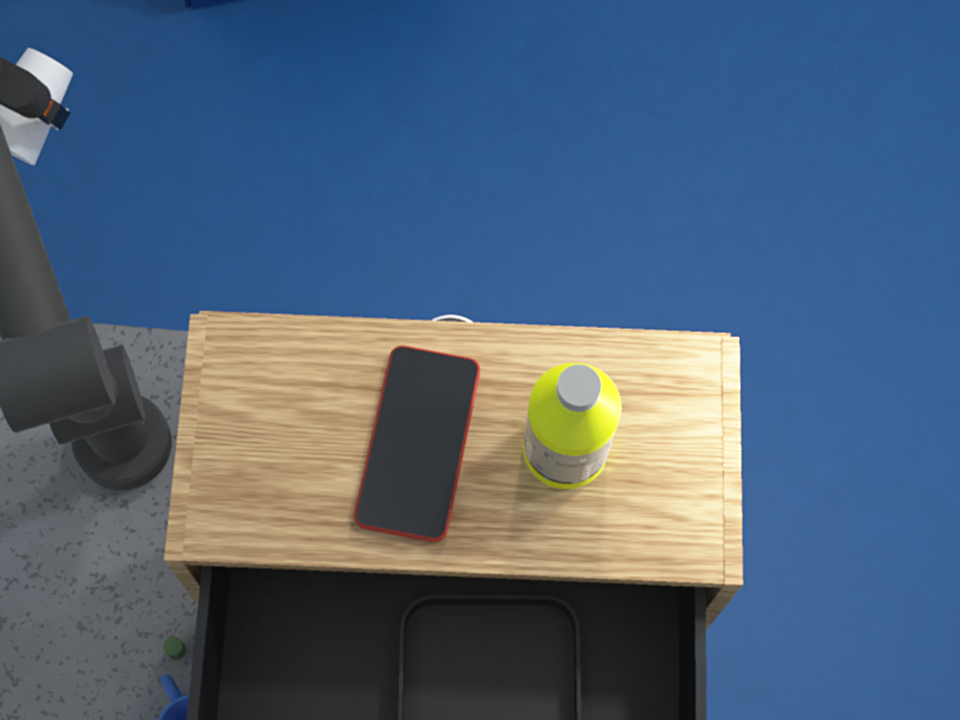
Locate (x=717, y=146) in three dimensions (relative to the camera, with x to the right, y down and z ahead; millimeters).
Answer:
(436, -392, 2991)

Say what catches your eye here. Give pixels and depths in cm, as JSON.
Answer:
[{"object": "phone", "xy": [417, 444], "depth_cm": 124.1}, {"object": "cap", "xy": [174, 648], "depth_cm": 173.6}]

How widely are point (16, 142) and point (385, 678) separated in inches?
32.52

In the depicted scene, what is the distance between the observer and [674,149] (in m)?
2.99

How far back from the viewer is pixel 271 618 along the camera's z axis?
1.34 meters

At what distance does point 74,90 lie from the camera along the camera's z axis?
9.875 ft

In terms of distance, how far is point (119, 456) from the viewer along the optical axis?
177.5 cm

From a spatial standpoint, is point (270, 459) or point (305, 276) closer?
point (270, 459)

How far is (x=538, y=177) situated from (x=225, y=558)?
183.6 cm

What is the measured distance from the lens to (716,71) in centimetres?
304.4

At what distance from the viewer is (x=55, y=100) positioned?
1839 millimetres

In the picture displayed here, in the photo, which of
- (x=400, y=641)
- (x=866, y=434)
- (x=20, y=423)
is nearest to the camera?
(x=400, y=641)

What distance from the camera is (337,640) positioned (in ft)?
4.38

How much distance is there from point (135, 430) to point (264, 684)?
0.51 metres

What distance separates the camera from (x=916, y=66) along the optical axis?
3054 millimetres

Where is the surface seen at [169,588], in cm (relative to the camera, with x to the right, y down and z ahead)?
(-34.0, 25.1, 178.7)

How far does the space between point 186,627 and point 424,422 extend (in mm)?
641

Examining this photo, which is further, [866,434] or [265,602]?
[866,434]
